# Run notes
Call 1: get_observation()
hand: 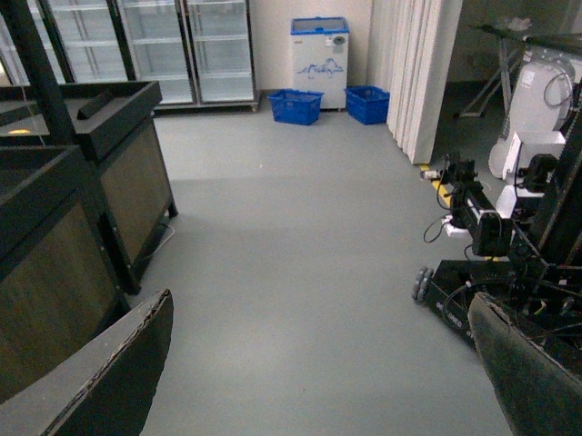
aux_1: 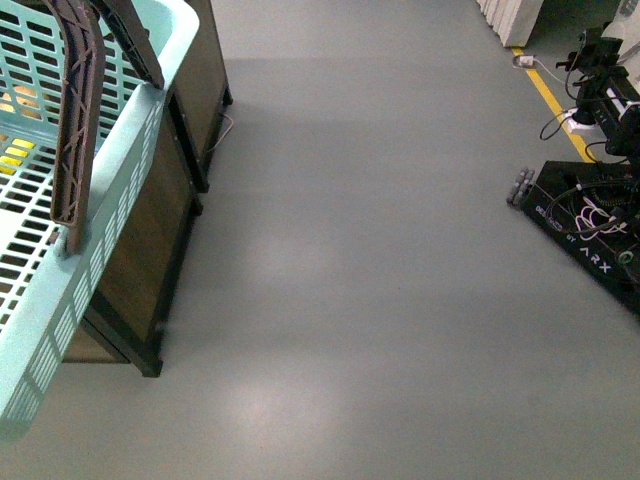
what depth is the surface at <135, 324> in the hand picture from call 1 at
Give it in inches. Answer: 3.2 inches
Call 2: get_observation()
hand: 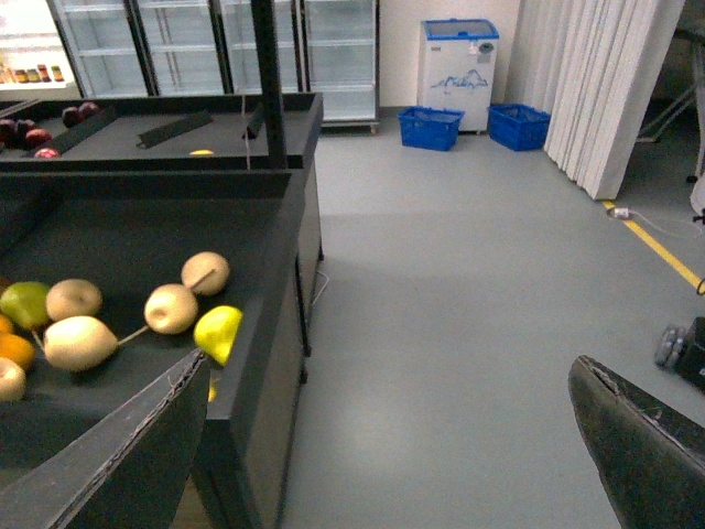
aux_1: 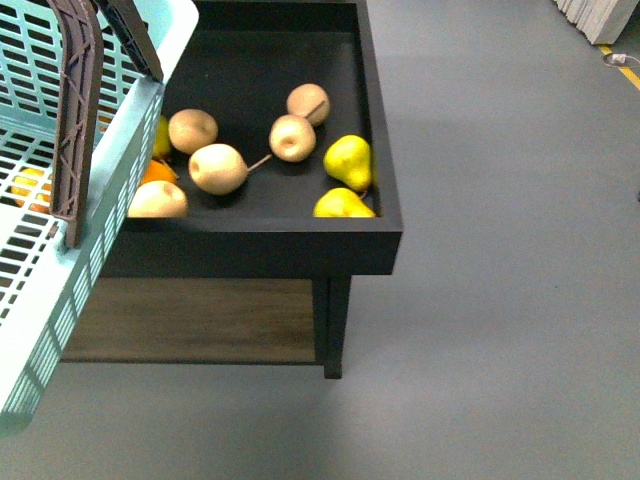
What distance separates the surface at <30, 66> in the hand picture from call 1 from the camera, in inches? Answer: 40.8 inches
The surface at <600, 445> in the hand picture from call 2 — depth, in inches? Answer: 3.5 inches
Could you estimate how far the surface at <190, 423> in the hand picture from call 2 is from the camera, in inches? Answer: 3.5 inches
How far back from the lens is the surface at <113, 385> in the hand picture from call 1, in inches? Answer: 2.8 inches
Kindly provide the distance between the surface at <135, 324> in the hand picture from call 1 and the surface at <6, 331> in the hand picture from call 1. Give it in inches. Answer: 40.3 inches
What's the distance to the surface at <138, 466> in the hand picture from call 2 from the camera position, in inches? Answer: 2.9 inches
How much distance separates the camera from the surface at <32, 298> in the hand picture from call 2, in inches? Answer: 29.7 inches
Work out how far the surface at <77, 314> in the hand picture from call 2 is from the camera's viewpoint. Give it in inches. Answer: 29.3 inches
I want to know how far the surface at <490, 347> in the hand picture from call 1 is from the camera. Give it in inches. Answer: 3.5 inches
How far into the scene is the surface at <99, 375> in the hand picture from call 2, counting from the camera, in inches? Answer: 26.2 inches
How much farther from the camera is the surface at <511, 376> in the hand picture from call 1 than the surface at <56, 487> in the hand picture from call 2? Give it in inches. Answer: 0.9 inches
